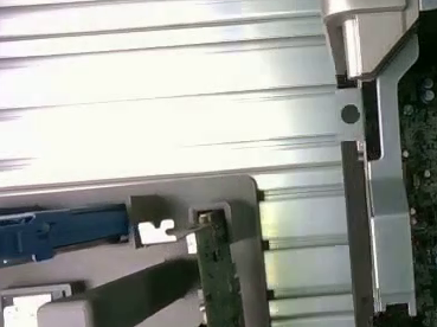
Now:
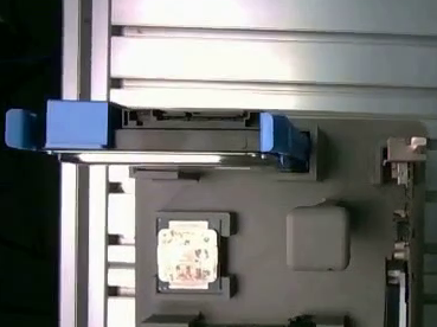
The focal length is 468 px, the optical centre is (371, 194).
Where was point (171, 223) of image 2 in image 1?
[15, 299]
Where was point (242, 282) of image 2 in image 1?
out of view
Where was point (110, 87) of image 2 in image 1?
out of view
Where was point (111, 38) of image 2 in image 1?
out of view
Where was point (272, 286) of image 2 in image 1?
out of view
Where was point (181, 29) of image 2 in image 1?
[12, 110]
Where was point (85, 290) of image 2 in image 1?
out of view
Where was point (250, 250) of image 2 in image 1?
hidden
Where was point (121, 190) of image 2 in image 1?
out of view
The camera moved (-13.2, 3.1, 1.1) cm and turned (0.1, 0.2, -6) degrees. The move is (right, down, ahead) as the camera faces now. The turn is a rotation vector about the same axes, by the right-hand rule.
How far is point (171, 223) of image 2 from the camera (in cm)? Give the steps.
Same point in image 1: (15, 299)
Lens distortion: too large to triangulate
Depth by eye ≈ 33.5 cm
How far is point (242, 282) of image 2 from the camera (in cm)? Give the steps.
Same point in image 1: out of view, so can't triangulate
Depth by eye ≈ 35.2 cm
